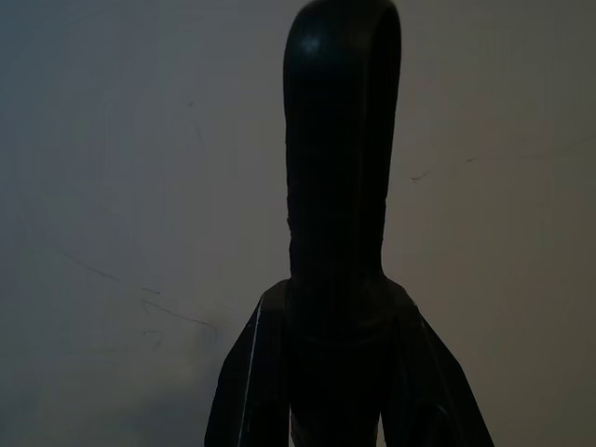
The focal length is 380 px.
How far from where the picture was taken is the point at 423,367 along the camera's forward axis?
0.068 metres

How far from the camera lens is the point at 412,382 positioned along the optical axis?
0.066 m

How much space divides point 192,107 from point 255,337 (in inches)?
8.13

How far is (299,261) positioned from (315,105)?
0.026 m

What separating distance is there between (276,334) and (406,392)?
0.026 m

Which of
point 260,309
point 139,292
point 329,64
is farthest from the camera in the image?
point 139,292

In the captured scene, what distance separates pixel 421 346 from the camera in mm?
72

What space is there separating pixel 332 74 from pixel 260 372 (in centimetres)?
5.1

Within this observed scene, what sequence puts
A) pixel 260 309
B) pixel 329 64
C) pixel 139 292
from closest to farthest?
pixel 329 64 → pixel 260 309 → pixel 139 292

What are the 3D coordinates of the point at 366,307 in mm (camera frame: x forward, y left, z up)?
(70, -13, -16)

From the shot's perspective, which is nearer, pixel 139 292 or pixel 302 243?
pixel 302 243

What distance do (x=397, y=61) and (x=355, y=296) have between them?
4.0 cm

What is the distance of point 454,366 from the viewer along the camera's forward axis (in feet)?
0.229

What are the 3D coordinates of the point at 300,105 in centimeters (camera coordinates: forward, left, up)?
(5.7, 0.0, 1.7)

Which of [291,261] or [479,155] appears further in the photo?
[479,155]

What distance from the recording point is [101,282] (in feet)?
0.887

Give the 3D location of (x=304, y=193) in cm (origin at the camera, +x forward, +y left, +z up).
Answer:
(6.0, -0.1, 0.4)

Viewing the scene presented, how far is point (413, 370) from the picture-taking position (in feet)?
0.222

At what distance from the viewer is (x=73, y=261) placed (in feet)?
0.875

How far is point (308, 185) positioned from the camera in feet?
0.197

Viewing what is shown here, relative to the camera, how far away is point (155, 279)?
27.3cm

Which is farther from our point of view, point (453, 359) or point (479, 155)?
point (479, 155)
